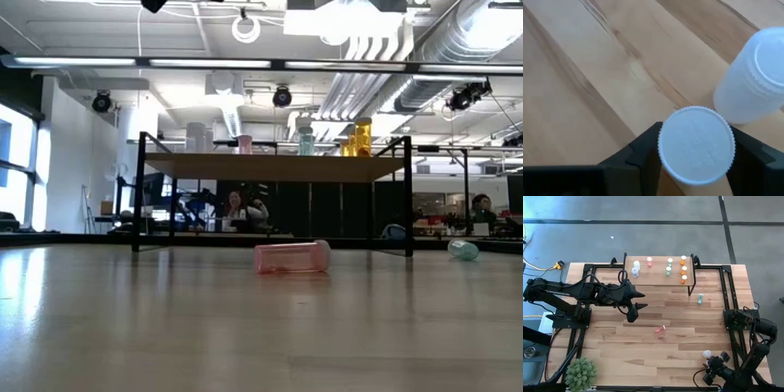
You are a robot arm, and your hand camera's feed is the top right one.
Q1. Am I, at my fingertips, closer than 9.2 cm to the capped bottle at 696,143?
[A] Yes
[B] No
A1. [A] Yes

